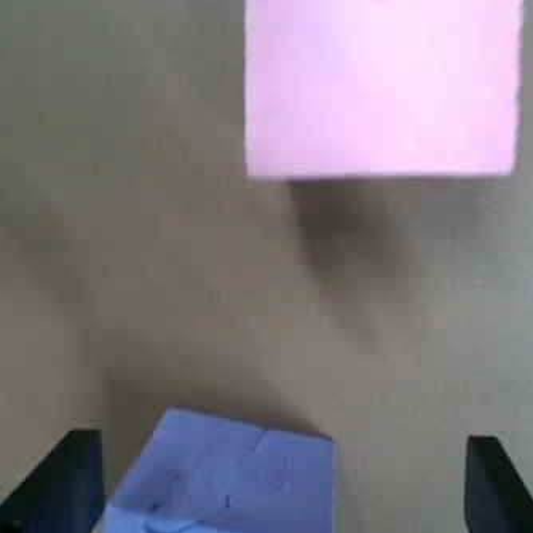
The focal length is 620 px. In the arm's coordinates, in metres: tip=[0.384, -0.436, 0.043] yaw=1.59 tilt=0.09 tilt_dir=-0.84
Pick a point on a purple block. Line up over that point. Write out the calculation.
Purple block: pixel (221, 509)
Where the gripper would land: (304, 389)
Gap right in the image ≈ -0.020 m
Gap up in the image ≈ -0.017 m
Image right, in the arm's axes = (cos(yaw), sin(yaw)) = (cos(1.59), sin(1.59)) = (-0.019, 1.000)
Image up, in the arm's axes = (-sin(yaw), cos(yaw)) = (-1.000, -0.019)
Move = gap right × image right + gap up × image up = -0.020 × (-0.019, 1.000) + (-0.017) × (-1.000, -0.019) = (0.017, -0.020) m
Goal = tip + move = (0.384, -0.436) + (0.017, -0.020) = (0.401, -0.456) m
Distance to move = √(0.017² + (-0.020)²) = 0.026 m
Lined up before moving (within 0.02 m)? 0.026 ≥ 0.02, so no
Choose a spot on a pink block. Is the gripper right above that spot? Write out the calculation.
Pink block: pixel (385, 10)
Where the gripper would land: (304, 389)
Gap right in the image ≈ 0.027 m
Gap up in the image ≈ 0.114 m
Image right, in the arm's axes = (cos(yaw), sin(yaw)) = (cos(1.59), sin(1.59)) = (-0.019, 1.000)
Image up, in the arm's axes = (-sin(yaw), cos(yaw)) = (-1.000, -0.019)
Move = gap right × image right + gap up × image up = 0.027 × (-0.019, 1.000) + 0.114 × (-1.000, -0.019) = (-0.115, 0.025) m
Goal = tip + move = (0.384, -0.436) + (-0.115, 0.025) = (0.269, -0.411) m
Distance to move = √((-0.115)² + 0.025²) = 0.118 m
Lined up (within 0.02 m)? 0.118 ≥ 0.02, so no
